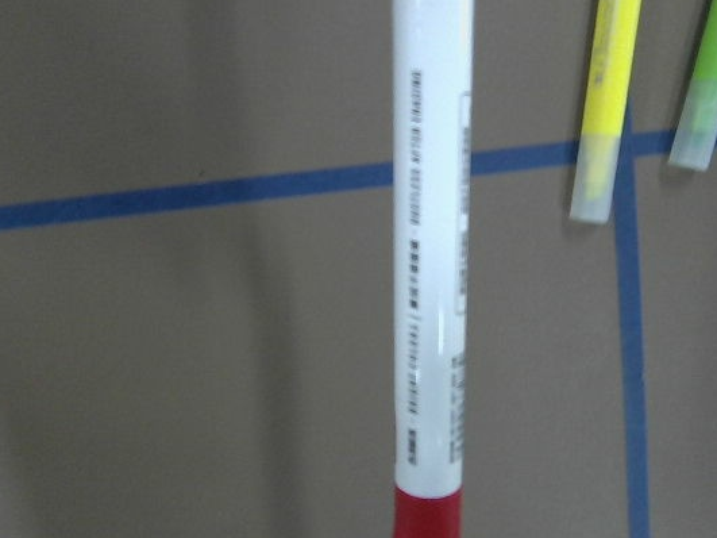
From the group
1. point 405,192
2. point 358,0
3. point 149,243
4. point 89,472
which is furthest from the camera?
point 89,472

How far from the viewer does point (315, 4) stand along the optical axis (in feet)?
0.796

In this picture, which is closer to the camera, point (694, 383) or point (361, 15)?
point (361, 15)

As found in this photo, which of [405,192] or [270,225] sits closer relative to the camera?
[405,192]

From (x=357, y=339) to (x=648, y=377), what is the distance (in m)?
0.137

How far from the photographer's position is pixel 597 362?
0.935 ft

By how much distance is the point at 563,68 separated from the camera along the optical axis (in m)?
0.252

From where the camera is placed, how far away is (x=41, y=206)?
26.0cm

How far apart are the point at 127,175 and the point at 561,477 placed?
0.236m

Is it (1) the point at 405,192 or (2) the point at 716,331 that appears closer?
(1) the point at 405,192

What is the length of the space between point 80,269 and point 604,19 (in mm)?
238

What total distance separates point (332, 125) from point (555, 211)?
0.333 feet

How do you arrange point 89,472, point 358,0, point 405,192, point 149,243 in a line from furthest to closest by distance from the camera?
point 89,472, point 149,243, point 358,0, point 405,192

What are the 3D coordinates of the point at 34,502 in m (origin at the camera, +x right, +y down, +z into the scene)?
(-0.147, 0.105, 0.291)

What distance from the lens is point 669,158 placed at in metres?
0.262

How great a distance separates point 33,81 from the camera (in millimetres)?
249

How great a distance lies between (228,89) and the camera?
0.819ft

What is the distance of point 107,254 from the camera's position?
266 millimetres

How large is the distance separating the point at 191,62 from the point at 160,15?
2.1 centimetres

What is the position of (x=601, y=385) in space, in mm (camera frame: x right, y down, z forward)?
(112, 54, 287)

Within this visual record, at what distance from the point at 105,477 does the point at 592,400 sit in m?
0.224

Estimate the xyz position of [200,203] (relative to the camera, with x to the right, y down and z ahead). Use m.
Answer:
(-0.065, -0.027, 0.261)

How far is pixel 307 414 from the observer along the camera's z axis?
0.284 metres
